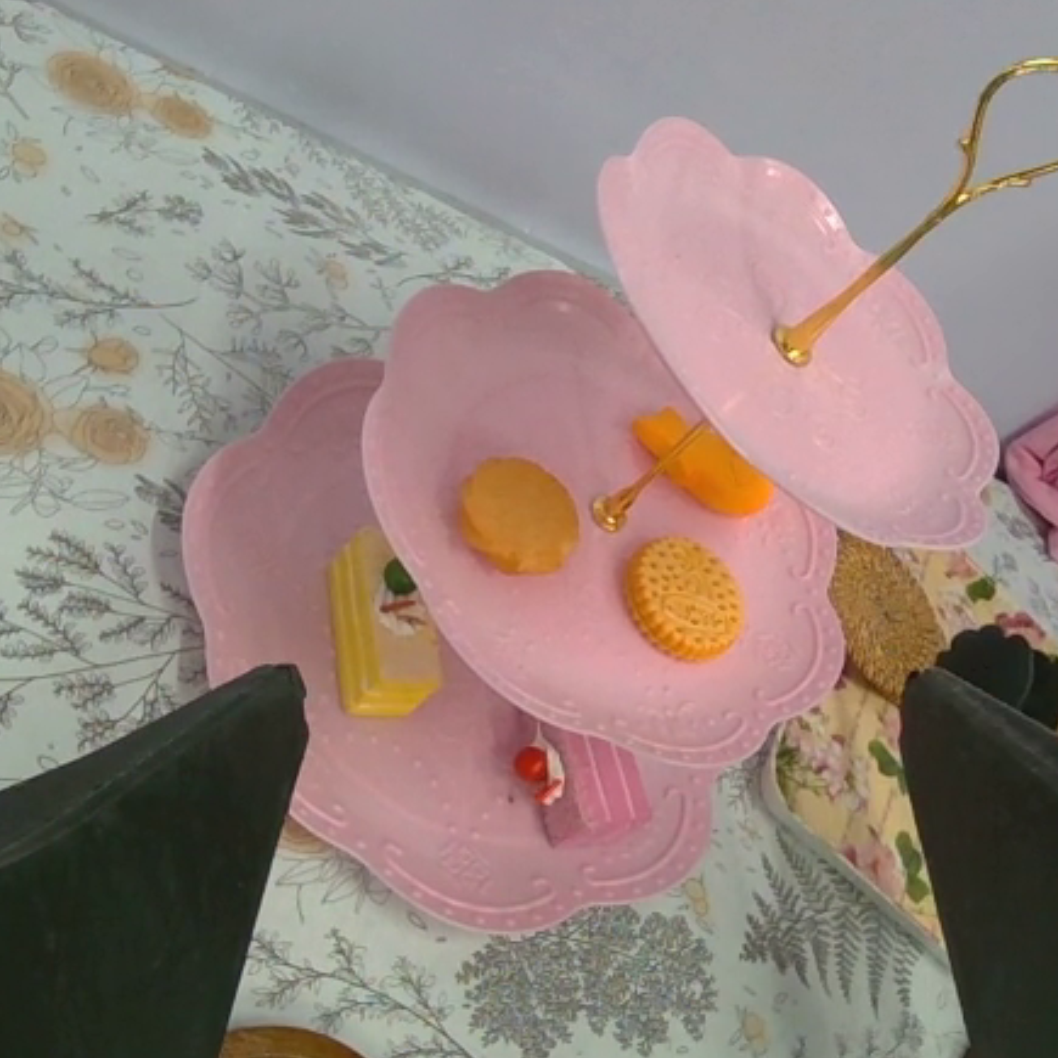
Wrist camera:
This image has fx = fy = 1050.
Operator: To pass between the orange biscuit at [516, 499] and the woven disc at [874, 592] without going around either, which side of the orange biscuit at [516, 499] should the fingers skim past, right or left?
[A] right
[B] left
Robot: [A]
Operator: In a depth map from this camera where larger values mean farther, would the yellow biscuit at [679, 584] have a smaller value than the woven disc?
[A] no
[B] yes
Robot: [B]
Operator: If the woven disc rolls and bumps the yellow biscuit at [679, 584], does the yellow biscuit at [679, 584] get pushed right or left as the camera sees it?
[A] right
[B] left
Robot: [B]
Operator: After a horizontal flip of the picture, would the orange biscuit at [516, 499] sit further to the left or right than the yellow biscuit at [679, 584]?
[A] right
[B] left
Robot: [A]
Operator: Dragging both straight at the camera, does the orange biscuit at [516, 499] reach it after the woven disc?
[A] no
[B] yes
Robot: [A]
